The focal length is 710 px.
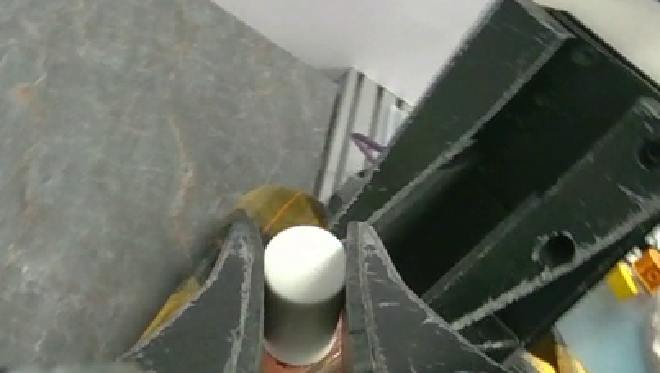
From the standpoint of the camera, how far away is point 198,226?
58.1cm

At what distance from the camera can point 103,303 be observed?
1.625ft

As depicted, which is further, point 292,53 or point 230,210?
point 292,53

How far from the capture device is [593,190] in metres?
0.17

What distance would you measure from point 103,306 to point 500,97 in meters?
0.39

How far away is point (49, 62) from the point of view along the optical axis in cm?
58.1

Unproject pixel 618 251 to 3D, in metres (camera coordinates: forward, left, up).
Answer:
(0.187, -0.075, -0.017)

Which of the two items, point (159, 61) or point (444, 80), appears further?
point (159, 61)

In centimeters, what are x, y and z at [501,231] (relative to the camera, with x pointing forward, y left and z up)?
(17.6, -4.2, -1.1)

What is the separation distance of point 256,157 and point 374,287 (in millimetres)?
568

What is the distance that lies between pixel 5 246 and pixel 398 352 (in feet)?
1.49

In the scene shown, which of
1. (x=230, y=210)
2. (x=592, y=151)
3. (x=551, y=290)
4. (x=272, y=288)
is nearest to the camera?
(x=272, y=288)

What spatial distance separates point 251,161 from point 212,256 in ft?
0.58

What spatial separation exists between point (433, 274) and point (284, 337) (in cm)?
9.2

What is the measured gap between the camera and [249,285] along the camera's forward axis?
0.348ft

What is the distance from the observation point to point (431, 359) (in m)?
0.08

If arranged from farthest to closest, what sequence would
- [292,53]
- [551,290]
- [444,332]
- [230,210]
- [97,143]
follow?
[292,53]
[230,210]
[97,143]
[551,290]
[444,332]

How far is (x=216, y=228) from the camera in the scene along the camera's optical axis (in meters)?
0.59

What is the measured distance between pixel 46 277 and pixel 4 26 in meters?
0.23

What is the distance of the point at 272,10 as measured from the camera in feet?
2.60

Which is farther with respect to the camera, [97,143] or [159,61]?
[159,61]

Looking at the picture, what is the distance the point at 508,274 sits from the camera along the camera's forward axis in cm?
17.3

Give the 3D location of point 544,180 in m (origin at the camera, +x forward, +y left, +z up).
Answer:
(0.197, -0.059, 0.002)
